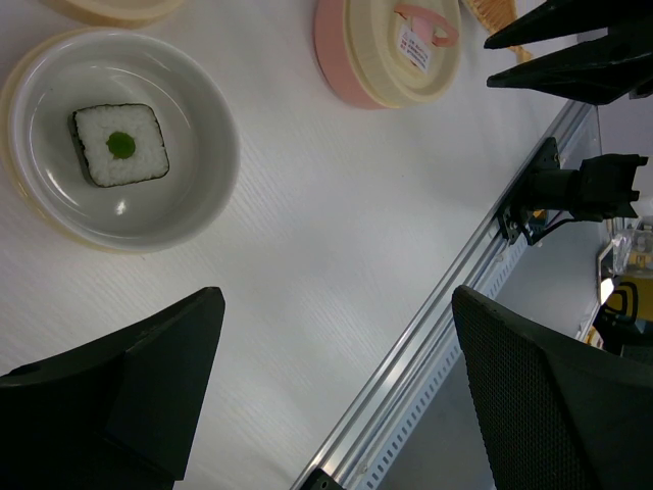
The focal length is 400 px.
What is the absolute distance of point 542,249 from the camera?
714mm

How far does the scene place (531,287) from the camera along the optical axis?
27.73 inches

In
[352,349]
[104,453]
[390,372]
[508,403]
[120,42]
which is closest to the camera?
[104,453]

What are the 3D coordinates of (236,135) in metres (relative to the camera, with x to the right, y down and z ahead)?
(-0.057, -0.065, 0.236)

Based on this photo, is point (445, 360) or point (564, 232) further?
point (564, 232)

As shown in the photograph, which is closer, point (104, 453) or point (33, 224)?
point (104, 453)

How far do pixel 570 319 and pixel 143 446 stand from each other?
3.224ft

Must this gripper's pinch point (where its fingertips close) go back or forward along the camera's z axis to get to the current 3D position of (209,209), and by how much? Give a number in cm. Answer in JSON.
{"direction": "forward", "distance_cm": 9.0}

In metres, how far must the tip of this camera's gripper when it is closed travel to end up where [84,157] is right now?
0.15

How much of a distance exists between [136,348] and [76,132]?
16.2cm

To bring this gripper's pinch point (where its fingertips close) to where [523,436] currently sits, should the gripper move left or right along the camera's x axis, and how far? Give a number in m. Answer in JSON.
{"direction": "right", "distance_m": 0.044}

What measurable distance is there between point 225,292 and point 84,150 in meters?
0.14

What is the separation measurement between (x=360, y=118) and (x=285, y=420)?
28.9 cm

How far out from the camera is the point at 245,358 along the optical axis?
0.33 meters

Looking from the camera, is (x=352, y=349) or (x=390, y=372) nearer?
(x=352, y=349)

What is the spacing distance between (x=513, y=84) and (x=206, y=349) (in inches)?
9.81

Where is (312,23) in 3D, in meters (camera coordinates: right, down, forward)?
(-0.015, -0.180, 0.321)

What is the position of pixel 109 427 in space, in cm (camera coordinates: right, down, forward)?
(-4.4, 3.6, 7.8)

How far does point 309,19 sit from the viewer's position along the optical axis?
1.046 feet

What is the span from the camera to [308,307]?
1.204 ft

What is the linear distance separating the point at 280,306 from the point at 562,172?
482 millimetres

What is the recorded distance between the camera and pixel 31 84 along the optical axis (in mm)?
170

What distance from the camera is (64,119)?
0.696 ft

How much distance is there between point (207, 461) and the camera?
32.1 cm

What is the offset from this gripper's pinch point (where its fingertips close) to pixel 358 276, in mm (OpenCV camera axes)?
(26, 12, 256)

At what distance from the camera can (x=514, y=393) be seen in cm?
9.7

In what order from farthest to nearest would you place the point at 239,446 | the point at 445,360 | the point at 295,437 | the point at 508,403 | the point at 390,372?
the point at 445,360, the point at 390,372, the point at 295,437, the point at 239,446, the point at 508,403
